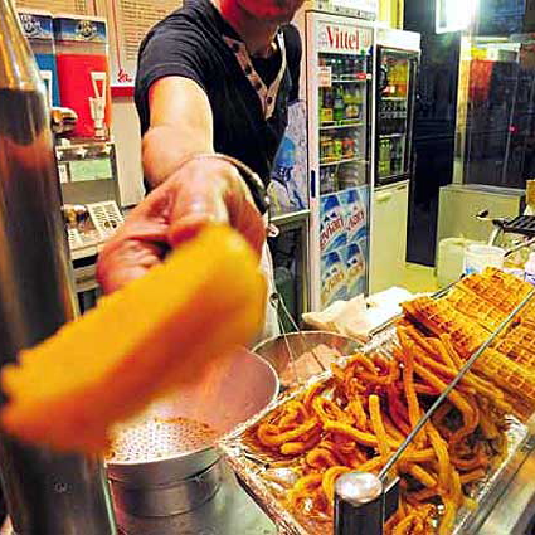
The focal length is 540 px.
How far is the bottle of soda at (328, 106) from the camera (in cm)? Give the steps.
Opposite edges: (327, 87), (327, 122)
Actual size ≈ 25.9 cm
Size in pixels = 122 - 87 = 35 px
Distance from the camera = focal length × actual size / size in pixels = 540 × 25.9 / 35 = 399.6 cm
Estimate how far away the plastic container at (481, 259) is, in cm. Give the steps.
Opposite edges: (462, 260), (504, 259)
Actual size ≈ 15.5 cm
Size in pixels = √((504 - 462)² + (260 - 259)²) = 42 px
Distance from the camera = focal length × actual size / size in pixels = 540 × 15.5 / 42 = 199.3 cm
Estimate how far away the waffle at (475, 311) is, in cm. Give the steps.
Opposite edges: (448, 290), (502, 323)
Actual size ≈ 16.0 cm
Size in pixels = √((502 - 448)² + (323 - 290)²) = 63 px
Distance from the camera = focal length × actual size / size in pixels = 540 × 16.0 / 63 = 137.1 cm
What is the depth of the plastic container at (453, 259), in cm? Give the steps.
Opposite edges: (463, 237), (440, 287)
Actual size ≈ 36.5 cm
Size in pixels = √((463 - 440)² + (287 - 237)²) = 55 px
Distance from the camera = focal length × actual size / size in pixels = 540 × 36.5 / 55 = 358.4 cm
